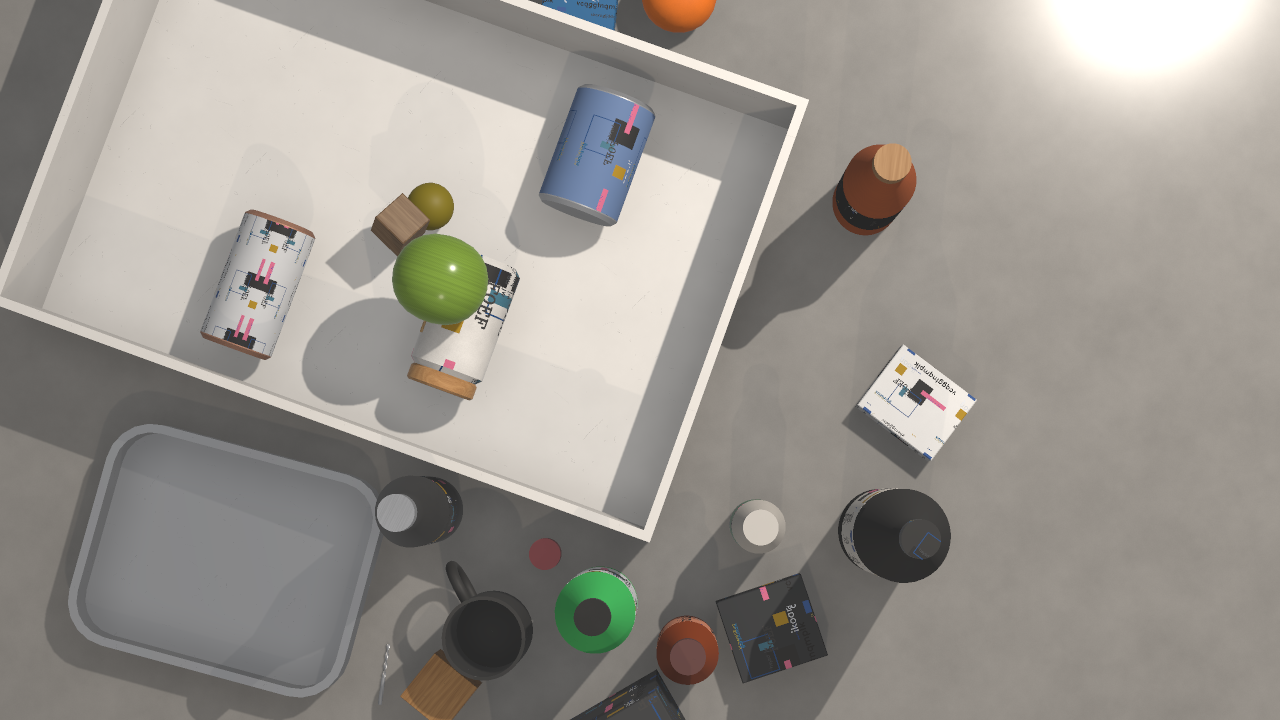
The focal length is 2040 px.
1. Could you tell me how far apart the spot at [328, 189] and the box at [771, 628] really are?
About 0.56 meters.
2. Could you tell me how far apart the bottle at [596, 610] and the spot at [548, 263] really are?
About 0.36 meters.
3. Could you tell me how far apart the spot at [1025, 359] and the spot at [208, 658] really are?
About 0.78 meters.
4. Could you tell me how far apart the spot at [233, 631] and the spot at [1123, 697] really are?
About 0.80 meters.
